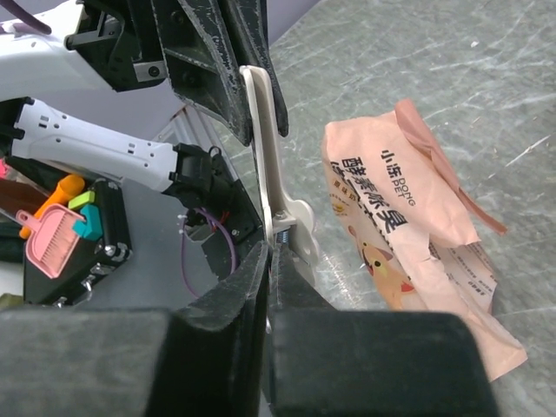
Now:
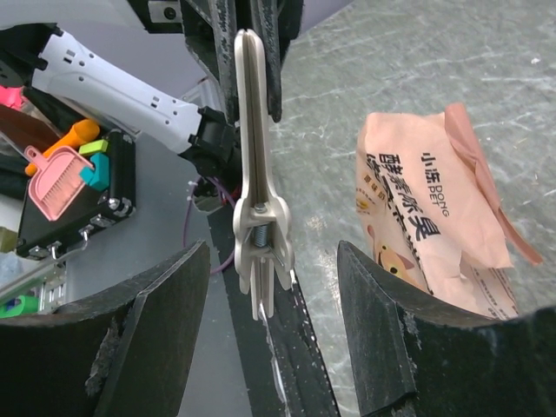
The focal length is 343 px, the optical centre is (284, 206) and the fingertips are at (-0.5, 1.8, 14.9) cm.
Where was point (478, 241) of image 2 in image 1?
[445, 222]
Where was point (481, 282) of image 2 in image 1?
[458, 259]
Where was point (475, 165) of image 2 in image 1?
[431, 153]
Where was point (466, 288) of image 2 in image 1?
[438, 269]
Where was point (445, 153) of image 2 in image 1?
[402, 147]
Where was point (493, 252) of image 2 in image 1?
[461, 230]
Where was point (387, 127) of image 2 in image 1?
[346, 133]
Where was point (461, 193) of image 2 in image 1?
[423, 181]
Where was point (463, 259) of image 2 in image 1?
[433, 242]
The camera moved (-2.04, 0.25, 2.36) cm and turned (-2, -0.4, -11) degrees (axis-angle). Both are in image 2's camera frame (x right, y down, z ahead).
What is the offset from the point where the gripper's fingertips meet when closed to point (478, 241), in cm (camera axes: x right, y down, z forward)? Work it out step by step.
In image 1: (445, 222)
Lens distortion: small
Corrected for the turn = (445, 222) rotated by (2, 0.4, 11) degrees = (443, 241)
Parallax in x = 443 - 478 = -35 px
Pixels from centre = 443 - 284 = 159 px
Depth = (focal length × move right - pixels from centre × move ahead) / parallax = (343 × (-2.04) - 159 × 2.36) / (-35) = (-699.72 - 375.24) / (-35) = -1074.96 / (-35) = 30.7 cm
Right of the camera ≈ 17.6 cm
Down from the camera ≈ 3.1 cm
From the fingertips = (right, down, depth) - fingertips = (17.6, 3.1, 30.7) - (-0.5, 1.8, 14.9) = (18.1, 1.3, 15.8) cm
Between the fingers? no
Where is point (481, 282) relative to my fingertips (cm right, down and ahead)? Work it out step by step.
In image 1: (458, 259)
Lens distortion: small
Corrected for the turn = (458, 259) rotated by (2, 0.4, 11) degrees = (448, 279)
Parallax in x = 448 - 481 = -33 px
Pixels from centre = 448 - 284 = 164 px
Depth = (focal length × move right - pixels from centre × move ahead) / parallax = (343 × (-2.04) - 164 × 2.36) / (-33) = (-699.72 - 387.04) / (-33) = -1086.76 / (-33) = 32.9 cm
Right of the camera ≈ 19.1 cm
Down from the camera ≈ 7.4 cm
From the fingertips = (right, down, depth) - fingertips = (19.1, 7.4, 32.9) - (-0.5, 1.8, 14.9) = (19.6, 5.6, 18.0) cm
Between the fingers? no
